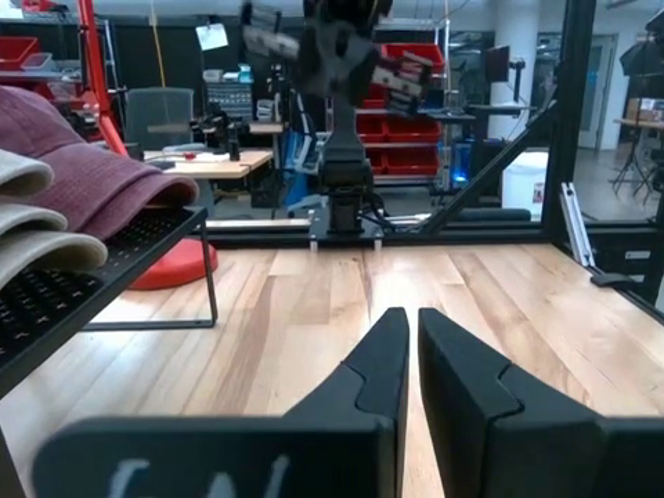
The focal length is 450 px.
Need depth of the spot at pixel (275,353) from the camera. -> about 0.460 m
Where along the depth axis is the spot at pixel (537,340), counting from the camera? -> about 0.459 m
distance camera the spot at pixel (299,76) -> about 0.409 m
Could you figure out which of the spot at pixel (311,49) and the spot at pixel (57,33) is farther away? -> the spot at pixel (57,33)
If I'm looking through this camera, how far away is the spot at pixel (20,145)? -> about 0.362 m
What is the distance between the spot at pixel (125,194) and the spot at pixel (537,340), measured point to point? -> about 0.417 m
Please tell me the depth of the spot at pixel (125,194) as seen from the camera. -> about 0.369 m
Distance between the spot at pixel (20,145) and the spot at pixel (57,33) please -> about 4.575 m
